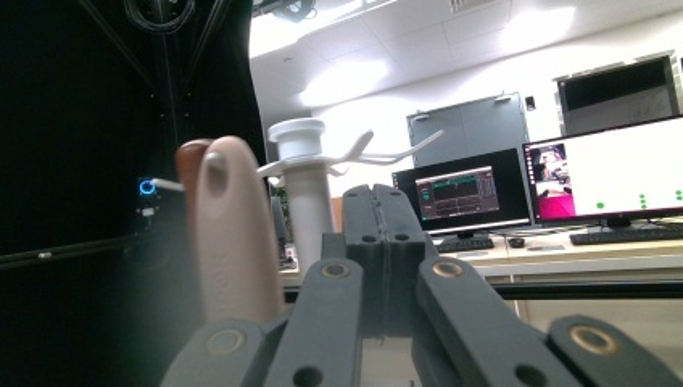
Depth estimate for the point at column 326, row 49, please. I need it in m.
=> 3.62 meters
closer one? the point at column 165, row 137 / the point at column 20, row 58
=> The point at column 20, row 58
Depth of the point at column 33, row 105 from the viewer (m)?
=> 1.08 meters
Estimate how far from the lens the point at column 630, row 100 is. I need it in m.
=> 3.61 meters
